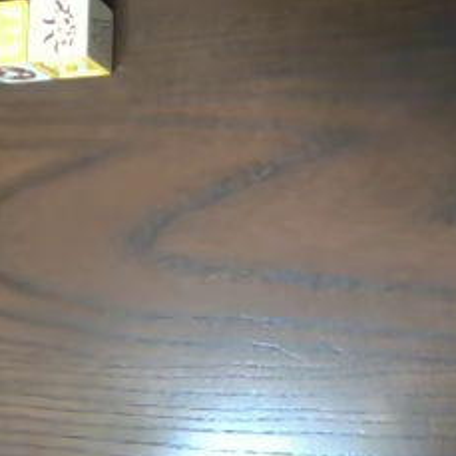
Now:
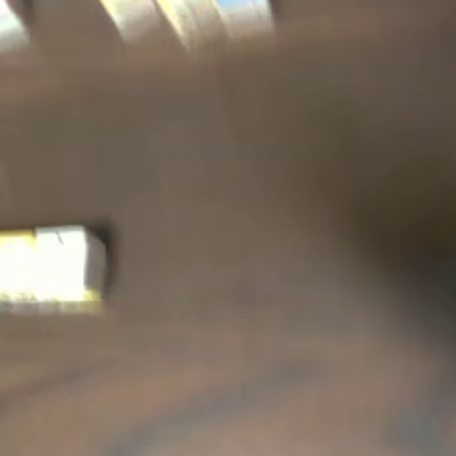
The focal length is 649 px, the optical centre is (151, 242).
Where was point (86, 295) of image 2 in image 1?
[93, 69]
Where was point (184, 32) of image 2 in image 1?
out of view
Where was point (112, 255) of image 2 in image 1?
[119, 20]
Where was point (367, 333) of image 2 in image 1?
[419, 98]
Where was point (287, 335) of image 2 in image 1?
[326, 104]
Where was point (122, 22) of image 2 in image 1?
out of view
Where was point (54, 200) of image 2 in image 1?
out of view
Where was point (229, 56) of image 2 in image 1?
out of view
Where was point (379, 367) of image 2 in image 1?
[431, 136]
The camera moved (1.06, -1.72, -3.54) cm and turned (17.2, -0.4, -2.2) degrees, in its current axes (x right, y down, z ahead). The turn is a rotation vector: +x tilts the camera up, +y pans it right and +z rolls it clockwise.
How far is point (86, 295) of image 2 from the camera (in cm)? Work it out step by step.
In image 1: (93, 69)
Lens distortion: small
Corrected for the turn = (93, 69) rotated by (-17.2, 0.4, 2.2) degrees = (102, 266)
Shift in y = 266 − 295 = -29 px
Pixels from centre = 266 − 242 = 24 px
Depth = (focal length × move down − pixels from centre × move ahead) / shift = (649 × (-1.72) − 24 × (-3.54)) / (-29) = (-1116.28 − (-84.96)) / (-29) = -1031.32 / (-29) = 35.6 cm
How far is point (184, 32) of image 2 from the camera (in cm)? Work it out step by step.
In image 1: out of view, so can't triangulate
Estimated depth ≈ 39.3 cm
